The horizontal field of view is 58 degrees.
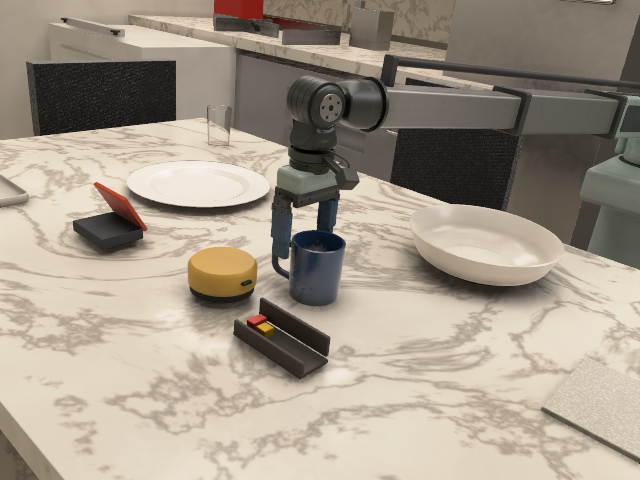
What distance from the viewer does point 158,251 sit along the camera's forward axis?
100.5cm

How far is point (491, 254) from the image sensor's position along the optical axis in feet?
3.675

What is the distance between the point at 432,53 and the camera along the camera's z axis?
359.9 centimetres

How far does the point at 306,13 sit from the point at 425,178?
8.873 ft

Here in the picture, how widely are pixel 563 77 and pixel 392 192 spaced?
18.39 inches

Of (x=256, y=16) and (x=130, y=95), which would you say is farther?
(x=256, y=16)

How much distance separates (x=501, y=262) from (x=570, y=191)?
1.475 m

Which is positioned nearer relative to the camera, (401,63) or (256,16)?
(401,63)

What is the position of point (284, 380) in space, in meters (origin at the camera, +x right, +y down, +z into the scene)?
(-0.044, 0.176, 0.715)

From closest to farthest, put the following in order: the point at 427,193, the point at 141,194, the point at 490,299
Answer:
the point at 490,299 → the point at 141,194 → the point at 427,193

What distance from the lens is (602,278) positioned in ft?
3.562

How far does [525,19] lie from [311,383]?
6.927 feet

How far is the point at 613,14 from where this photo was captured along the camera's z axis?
2.110 meters

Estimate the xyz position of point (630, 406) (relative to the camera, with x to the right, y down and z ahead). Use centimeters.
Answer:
(39.3, 21.1, 72.3)

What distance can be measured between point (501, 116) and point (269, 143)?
0.857 metres

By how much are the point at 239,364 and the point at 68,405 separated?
20.4 cm

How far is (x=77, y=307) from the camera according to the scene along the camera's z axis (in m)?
0.819

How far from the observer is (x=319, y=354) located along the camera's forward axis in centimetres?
75.8

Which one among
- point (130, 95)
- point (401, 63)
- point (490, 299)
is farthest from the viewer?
point (130, 95)

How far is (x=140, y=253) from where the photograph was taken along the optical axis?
3.254ft

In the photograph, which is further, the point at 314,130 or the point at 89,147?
the point at 89,147

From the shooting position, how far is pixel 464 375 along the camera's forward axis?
762 mm

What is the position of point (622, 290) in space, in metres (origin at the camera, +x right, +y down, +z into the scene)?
(0.554, 0.092, 1.047)
